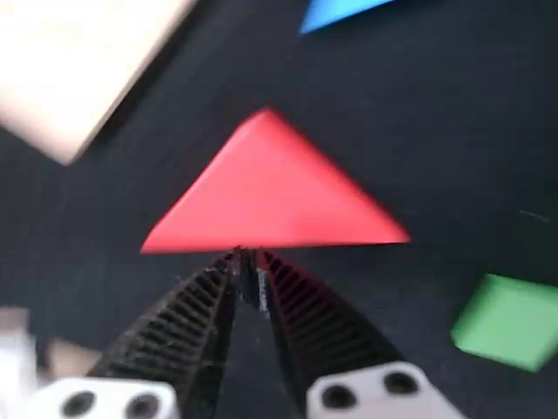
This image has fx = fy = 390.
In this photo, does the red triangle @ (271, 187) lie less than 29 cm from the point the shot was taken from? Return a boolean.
true
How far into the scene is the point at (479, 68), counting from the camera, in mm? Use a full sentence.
The distance from the camera to the point at (479, 68) is 126 mm.
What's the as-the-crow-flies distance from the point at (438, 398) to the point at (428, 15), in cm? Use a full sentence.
Measured in 3D, the distance from the point at (438, 398) to the point at (428, 15) is 10.4 cm.
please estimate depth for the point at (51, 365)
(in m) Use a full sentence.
The range from the camera to the point at (51, 365) is 0.197 m.
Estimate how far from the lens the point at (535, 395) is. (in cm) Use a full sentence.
The point at (535, 395) sits 19.7 cm from the camera.
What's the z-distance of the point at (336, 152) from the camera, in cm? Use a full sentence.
From where the picture was taken, the point at (336, 152) is about 14.0 cm away.
